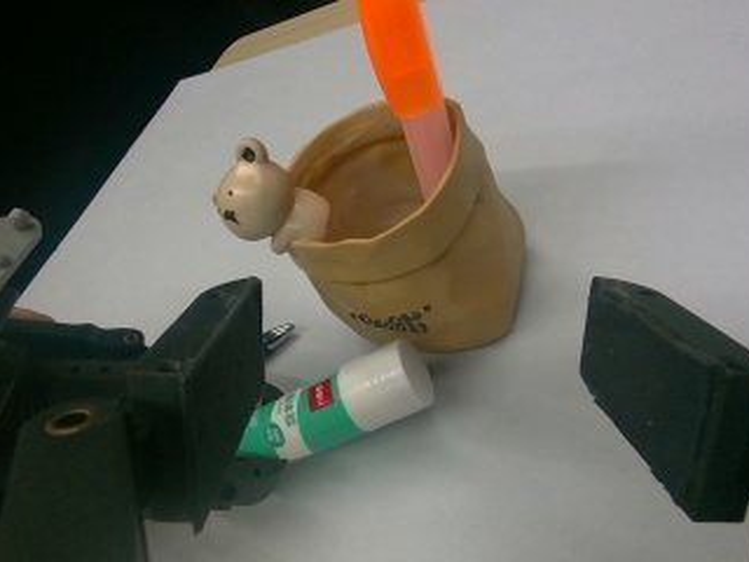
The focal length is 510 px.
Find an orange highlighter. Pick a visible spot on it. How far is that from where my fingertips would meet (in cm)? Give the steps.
Where the fingertips would meet: at (418, 309), depth ~ 11.2 cm
Orange highlighter: at (401, 90), depth ~ 14.1 cm
Forward = object depth - fingertip depth = 14.1 - 11.2 = 2.9 cm
Right of the fingertips ~ -0.2 cm
Down from the fingertips ~ -5.9 cm
Distance = sqrt(forward**2 + right**2 + down**2) = sqrt(2.9**2 + (-0.2)**2 + (-5.9)**2) = 6.6 cm
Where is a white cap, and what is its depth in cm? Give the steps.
Location: (385, 380)
Opposite edges: (344, 404), (425, 367)
Size in the image = sqrt((425 - 344)**2 + (404 - 367)**2) = 89 px
Real size ~ 3.2 cm
Distance = focal length * real size / size in the image = 510 * 3.2 / 89 = 18.3 cm
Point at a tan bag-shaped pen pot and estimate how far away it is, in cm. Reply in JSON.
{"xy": [410, 268], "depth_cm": 15.7}
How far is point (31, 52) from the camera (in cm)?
96.0
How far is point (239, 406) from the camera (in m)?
0.09
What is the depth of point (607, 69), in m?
0.24
